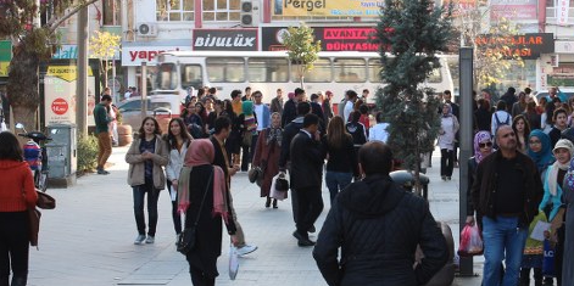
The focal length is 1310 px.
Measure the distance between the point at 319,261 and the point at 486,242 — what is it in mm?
4718

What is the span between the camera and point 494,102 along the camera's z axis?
42.6 metres

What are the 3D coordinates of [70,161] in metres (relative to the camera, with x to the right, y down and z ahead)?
(-4.12, 0.35, 25.24)

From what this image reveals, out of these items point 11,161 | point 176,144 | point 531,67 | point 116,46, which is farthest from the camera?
point 531,67

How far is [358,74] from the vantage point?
48.7 metres

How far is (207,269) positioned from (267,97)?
1455 inches

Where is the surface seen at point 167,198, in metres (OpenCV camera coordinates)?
(-2.09, 0.99, 23.14)

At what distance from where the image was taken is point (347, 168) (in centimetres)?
1659

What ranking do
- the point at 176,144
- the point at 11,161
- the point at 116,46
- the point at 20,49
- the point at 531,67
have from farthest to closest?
the point at 531,67, the point at 116,46, the point at 20,49, the point at 176,144, the point at 11,161

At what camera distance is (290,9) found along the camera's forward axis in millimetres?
60058

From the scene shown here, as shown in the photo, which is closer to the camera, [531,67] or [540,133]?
[540,133]

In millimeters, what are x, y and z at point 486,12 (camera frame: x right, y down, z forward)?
(8680, -5674, 56411)

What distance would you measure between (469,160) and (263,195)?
7139 millimetres

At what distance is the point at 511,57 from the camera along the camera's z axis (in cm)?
5723

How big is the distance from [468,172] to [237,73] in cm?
3539

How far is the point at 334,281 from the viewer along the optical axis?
22.1 feet

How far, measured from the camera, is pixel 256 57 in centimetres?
4817

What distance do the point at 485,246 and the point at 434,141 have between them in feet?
9.71

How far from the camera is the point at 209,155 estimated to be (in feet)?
36.8

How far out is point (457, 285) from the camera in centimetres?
1320

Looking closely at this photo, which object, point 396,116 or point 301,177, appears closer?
point 396,116

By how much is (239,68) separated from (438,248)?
41.6 m

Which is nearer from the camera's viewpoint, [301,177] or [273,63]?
[301,177]
